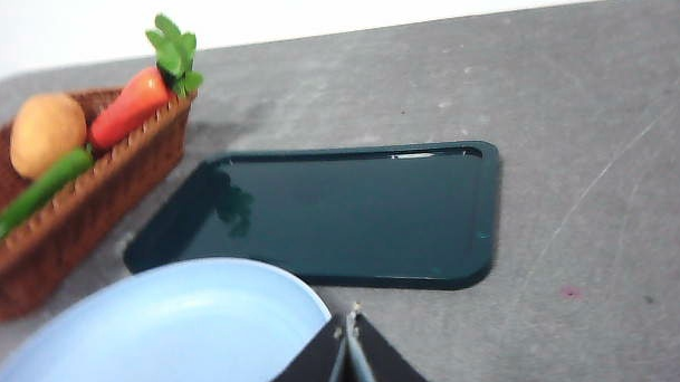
[INFO] the pepper at [76, 161] z-depth: 44.3 centimeters
[INFO] lateral move to align with the blue plate at [175, 343]: left 10.3 centimeters
[INFO] fingertip-to-pepper at [76, 161] lateral offset: left 23.6 centimeters
[INFO] lens-to-blue plate at [175, 343] distance: 30.6 centimeters
